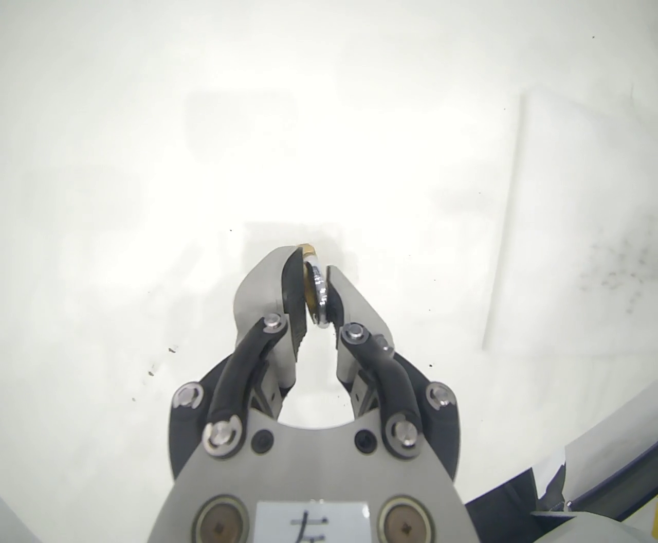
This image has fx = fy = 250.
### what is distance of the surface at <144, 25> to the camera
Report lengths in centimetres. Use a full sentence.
The image puts the surface at <144, 25> at a depth of 14 centimeters.

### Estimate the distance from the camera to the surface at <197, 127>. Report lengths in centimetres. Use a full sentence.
Measured from the camera, the surface at <197, 127> is 15 centimeters away.

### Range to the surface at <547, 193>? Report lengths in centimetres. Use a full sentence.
Seen from the camera, the surface at <547, 193> lies at a depth of 18 centimeters.

